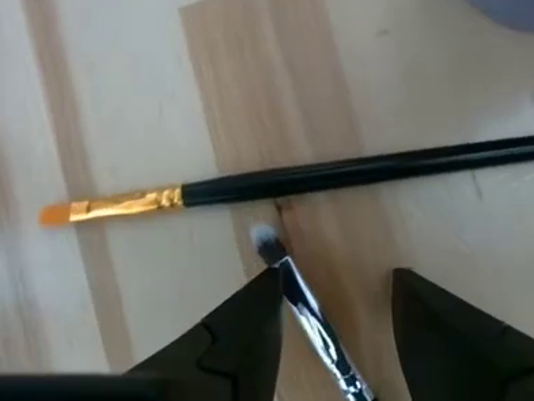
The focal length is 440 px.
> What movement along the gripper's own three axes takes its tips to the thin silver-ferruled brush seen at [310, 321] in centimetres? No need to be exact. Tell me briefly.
Approximately 1 cm left, 0 cm down and 1 cm back.
